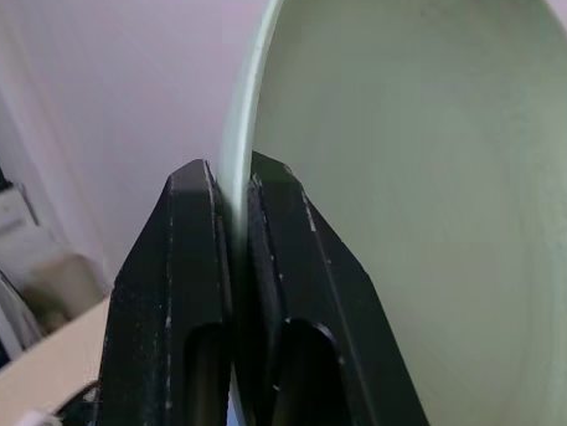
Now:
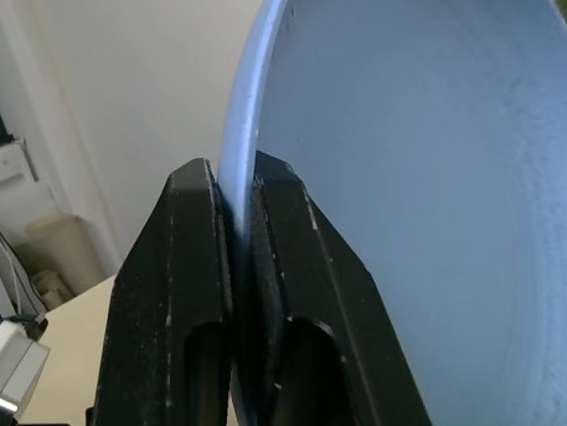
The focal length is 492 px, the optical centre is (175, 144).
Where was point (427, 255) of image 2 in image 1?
hidden
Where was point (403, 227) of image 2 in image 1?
hidden
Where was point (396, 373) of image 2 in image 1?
on the gripper
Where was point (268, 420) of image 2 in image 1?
on the gripper
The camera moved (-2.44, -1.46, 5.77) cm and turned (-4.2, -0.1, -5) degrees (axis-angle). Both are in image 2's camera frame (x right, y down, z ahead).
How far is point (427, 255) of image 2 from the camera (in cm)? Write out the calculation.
Match in image 1: hidden, so can't triangulate
Estimated depth ≈ 15.1 cm
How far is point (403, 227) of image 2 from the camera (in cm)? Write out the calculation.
Match in image 1: hidden, so can't triangulate
Estimated depth ≈ 14.5 cm
